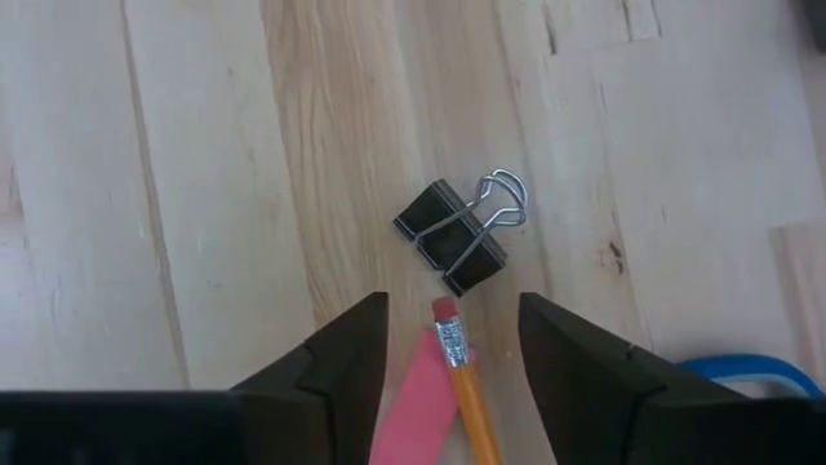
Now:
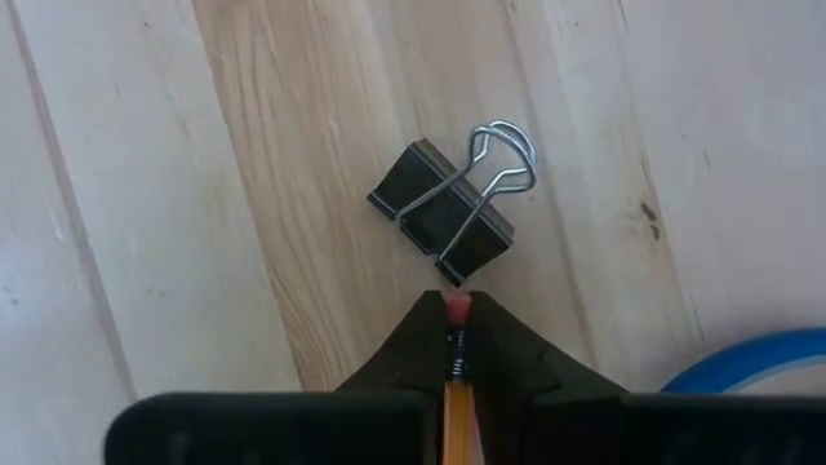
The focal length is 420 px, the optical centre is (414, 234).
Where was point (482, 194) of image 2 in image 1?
[484, 225]
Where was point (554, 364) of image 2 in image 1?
on the gripper
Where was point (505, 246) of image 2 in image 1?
[499, 267]
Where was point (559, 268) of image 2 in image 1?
[541, 289]
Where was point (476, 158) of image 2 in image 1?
[481, 197]
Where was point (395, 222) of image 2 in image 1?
[413, 243]
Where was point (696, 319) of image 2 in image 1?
[650, 340]
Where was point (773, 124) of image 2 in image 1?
[715, 189]
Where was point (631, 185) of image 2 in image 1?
[602, 228]
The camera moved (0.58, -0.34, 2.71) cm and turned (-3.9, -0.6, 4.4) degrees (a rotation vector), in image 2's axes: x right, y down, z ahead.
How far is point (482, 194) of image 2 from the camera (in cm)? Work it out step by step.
Match in image 1: (484, 225)
Lens distortion: small
Corrected for the turn = (484, 225) rotated by (3.9, 0.6, -4.4) degrees = (487, 191)
Shift in x = 487 − 482 = 5 px, too small to triangulate
Depth by eye ≈ 10.4 cm
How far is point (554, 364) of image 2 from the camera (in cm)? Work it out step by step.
Match in image 1: it moves with the camera, so can't triangulate
Depth by eye ≈ 6.7 cm
